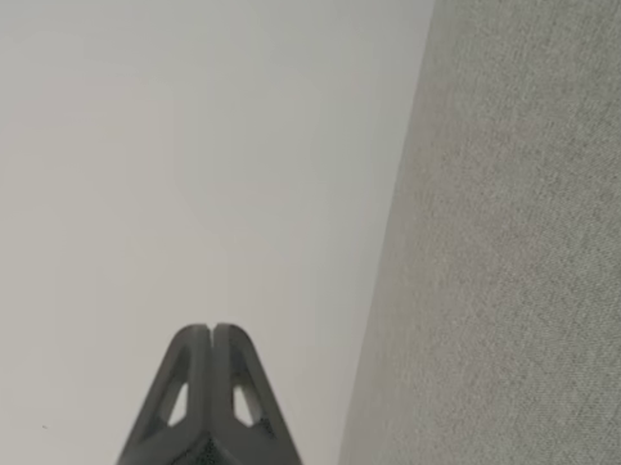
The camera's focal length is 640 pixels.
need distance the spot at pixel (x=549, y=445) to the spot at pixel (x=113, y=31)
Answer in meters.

Straight line: 0.408 m.

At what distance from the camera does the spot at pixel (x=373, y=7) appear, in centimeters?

Roughly 52.8 cm from the viewpoint.

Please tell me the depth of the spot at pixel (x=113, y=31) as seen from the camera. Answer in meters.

0.477 m or so.

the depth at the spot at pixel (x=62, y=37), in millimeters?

Approximately 469 mm.

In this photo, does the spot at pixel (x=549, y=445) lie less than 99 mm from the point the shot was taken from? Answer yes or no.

No.

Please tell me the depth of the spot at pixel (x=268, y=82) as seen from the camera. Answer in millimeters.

Estimated at 527 mm.

